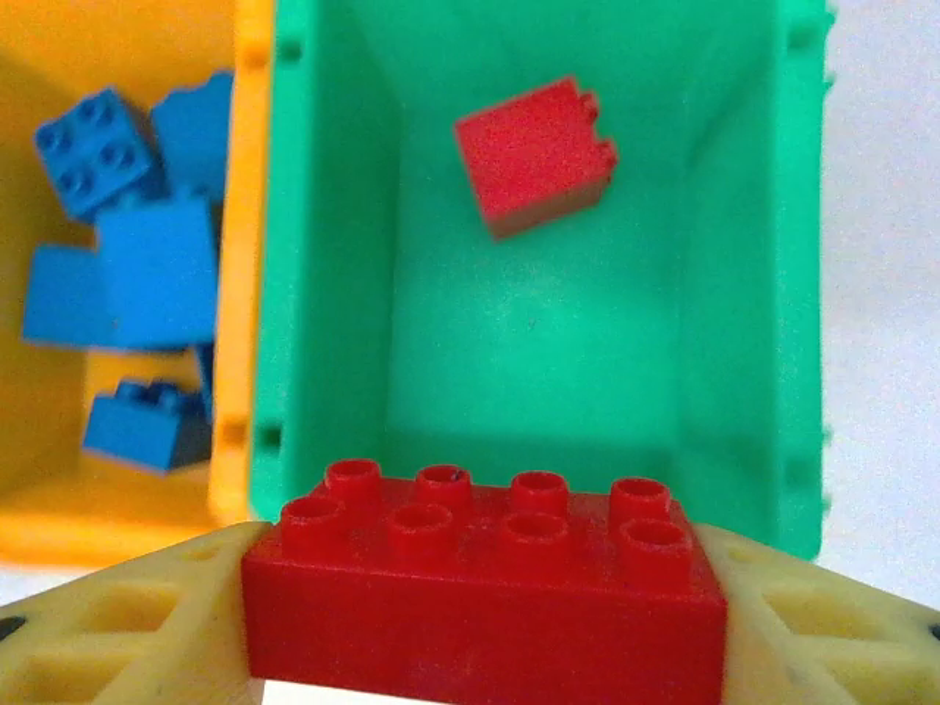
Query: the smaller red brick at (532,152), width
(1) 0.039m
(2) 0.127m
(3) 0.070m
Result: (1) 0.039m
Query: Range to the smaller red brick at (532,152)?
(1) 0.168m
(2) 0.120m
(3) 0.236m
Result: (1) 0.168m
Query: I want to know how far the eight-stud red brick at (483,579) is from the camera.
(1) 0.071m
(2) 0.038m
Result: (1) 0.071m
